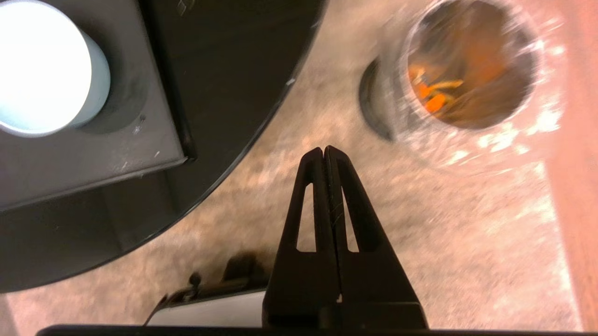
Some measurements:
I'd like the distance from the camera to the bin near (x=387, y=93). Tell me briefly. I'd say 447 mm.
Tell me: point (x=261, y=257) or point (x=50, y=82), which is nearer the camera? Tell me briefly. Point (x=50, y=82) sits closer.
So how far is point (x=41, y=281) from the bin near (x=387, y=93)? Tell me briefly. approx 506 mm
Could you estimate how far point (x=41, y=281) is from the camera? Tell me briefly. Its depth is about 348 mm.
How far away from the viewer does point (x=591, y=91) sit? Tell me briefly. That's 728 mm.
